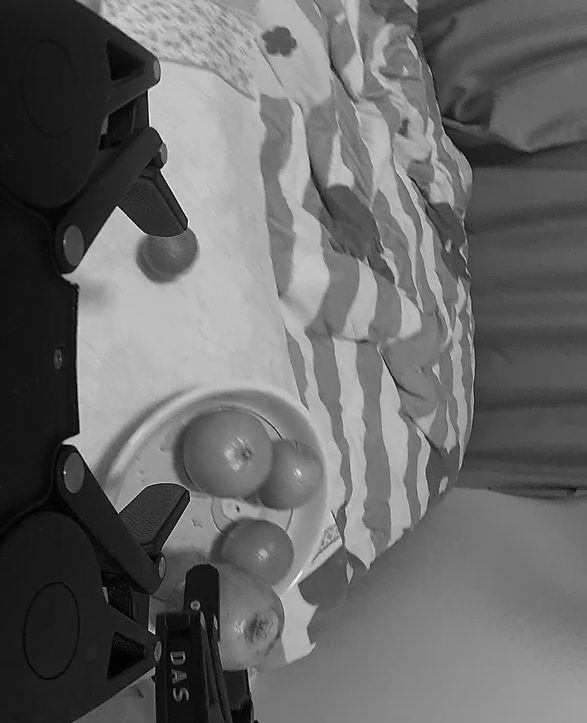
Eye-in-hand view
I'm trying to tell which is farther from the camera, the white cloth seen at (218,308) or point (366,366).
point (366,366)
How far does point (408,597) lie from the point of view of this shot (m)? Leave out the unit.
0.80
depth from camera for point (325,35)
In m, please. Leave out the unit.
0.60
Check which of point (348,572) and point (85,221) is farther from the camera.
point (348,572)
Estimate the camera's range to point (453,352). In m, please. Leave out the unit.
1.01
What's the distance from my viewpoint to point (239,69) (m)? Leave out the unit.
0.30
